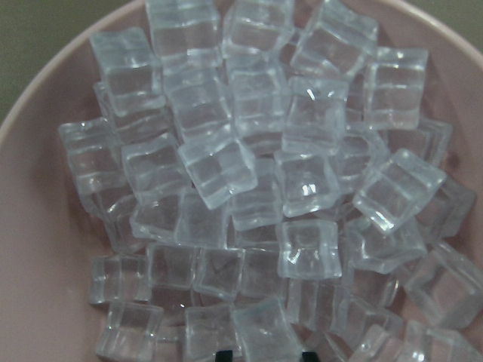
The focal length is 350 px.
The width across the ice near (130,68) works out to 2.3 cm.
From the lens, the ice near (130,68) is about 13.0 cm away.
